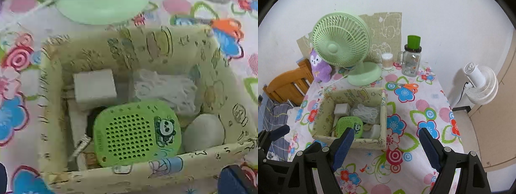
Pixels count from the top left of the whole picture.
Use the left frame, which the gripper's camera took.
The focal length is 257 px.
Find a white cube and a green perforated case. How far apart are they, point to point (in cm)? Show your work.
White cube: at (95, 85), depth ≈ 28.9 cm
Green perforated case: at (135, 133), depth ≈ 26.7 cm
Difference in the image plane ≈ 6.7 cm
Depth difference = 28.9 − 26.7 = 2.2 cm
Distance = √(difference in the image plane² + depth difference²) = √(6.7² + 2.2²) = 7.1 cm
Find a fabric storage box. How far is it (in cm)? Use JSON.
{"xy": [140, 180], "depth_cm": 20.8}
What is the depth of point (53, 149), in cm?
22.3
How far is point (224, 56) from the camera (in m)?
0.259
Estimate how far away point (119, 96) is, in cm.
32.9
